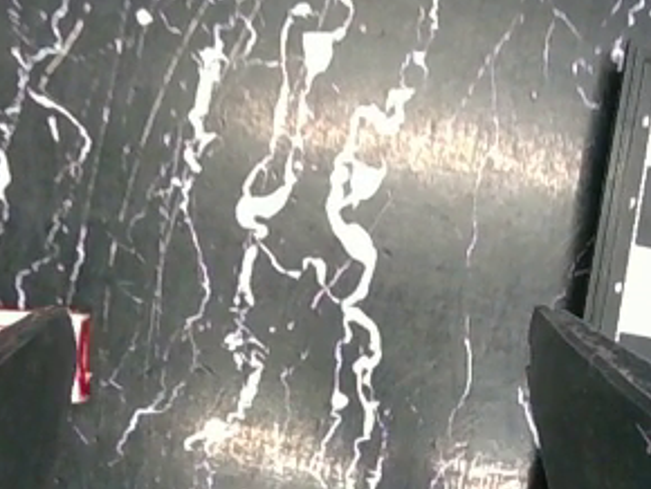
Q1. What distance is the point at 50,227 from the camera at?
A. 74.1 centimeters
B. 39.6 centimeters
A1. B

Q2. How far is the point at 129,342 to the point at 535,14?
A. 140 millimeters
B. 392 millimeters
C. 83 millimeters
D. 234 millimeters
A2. D

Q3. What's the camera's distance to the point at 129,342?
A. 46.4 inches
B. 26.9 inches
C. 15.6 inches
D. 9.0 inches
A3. C

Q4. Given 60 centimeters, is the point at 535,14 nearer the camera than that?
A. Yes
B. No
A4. A

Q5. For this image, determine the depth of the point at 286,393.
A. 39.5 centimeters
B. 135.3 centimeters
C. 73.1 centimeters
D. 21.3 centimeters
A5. A

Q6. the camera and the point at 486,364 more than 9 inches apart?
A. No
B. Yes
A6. B

